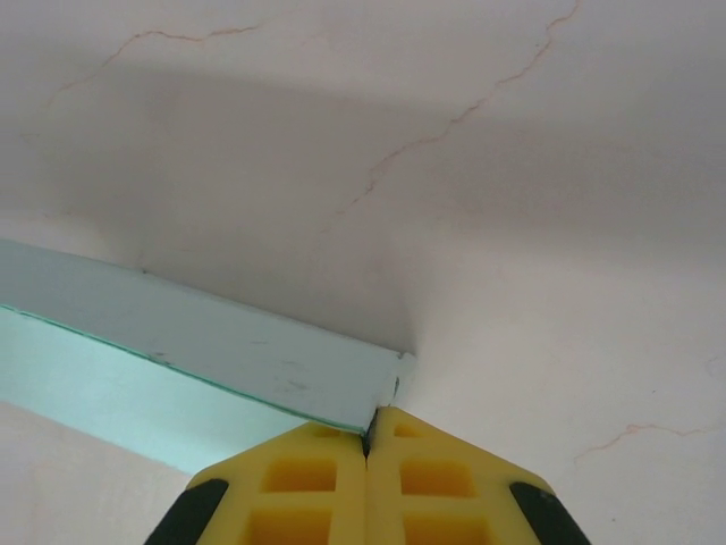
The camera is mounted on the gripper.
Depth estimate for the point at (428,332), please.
Looks like 0.213 m.
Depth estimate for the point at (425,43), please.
Looks like 0.221 m.
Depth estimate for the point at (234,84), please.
Looks like 0.234 m.
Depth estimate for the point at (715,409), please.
Looks like 0.194 m.
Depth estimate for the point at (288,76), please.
Looks like 0.230 m.
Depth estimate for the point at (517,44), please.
Looks like 0.215 m.
